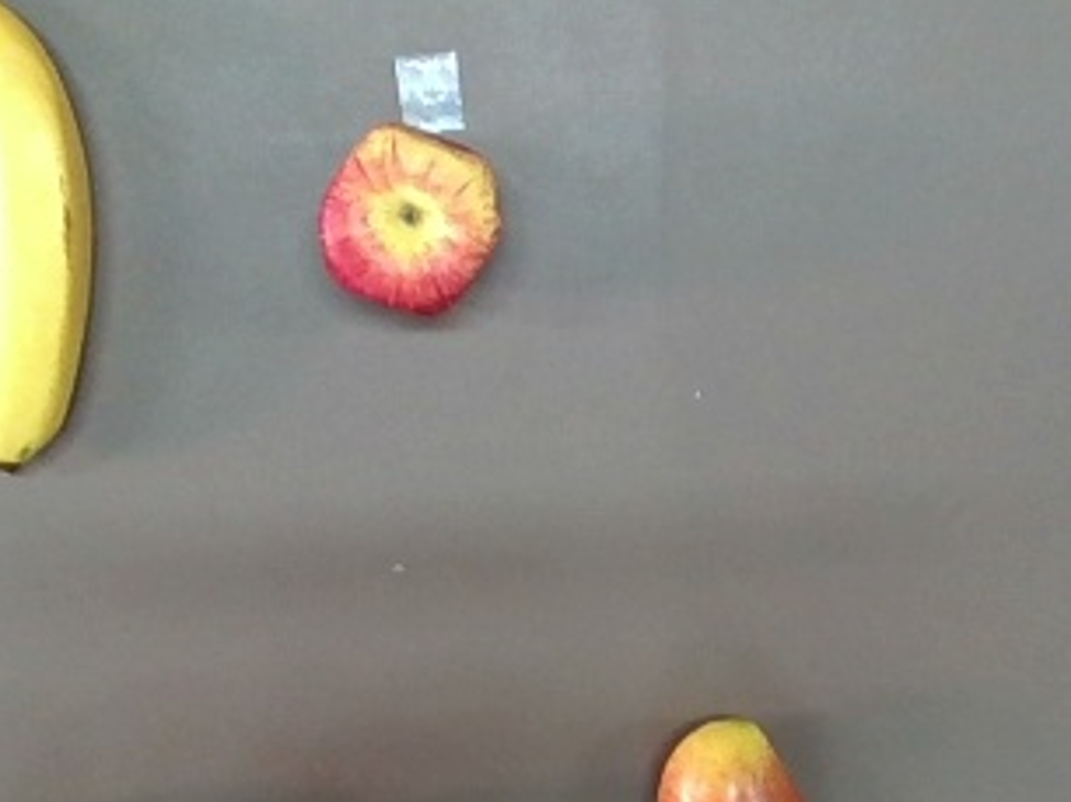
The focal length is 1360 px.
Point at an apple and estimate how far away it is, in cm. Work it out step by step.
Pixel: (414, 222)
Edges: (369, 301), (449, 141)
Apparent size = sqrt((449 - 369)^2 + (301 - 141)^2) = 179 px
Physical size: about 6.6 cm
Depth = focal length * physical size / apparent size = 1360 * 6.6 / 179 = 50.1 cm
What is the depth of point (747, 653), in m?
0.598
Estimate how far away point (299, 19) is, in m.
0.520
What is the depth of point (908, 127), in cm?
54.3
